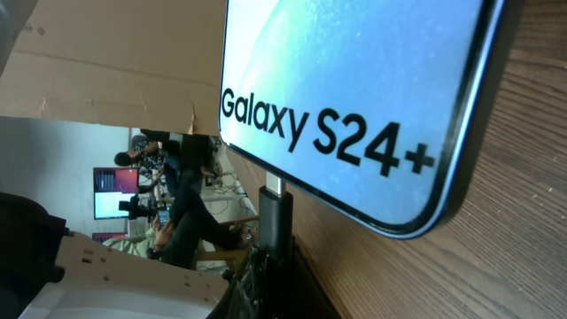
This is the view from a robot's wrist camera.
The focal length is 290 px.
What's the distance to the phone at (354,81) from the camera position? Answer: Looks like 5.0cm.
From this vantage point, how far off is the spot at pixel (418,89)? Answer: Depth: 4.1cm.
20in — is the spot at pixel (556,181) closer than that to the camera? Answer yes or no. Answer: Yes.
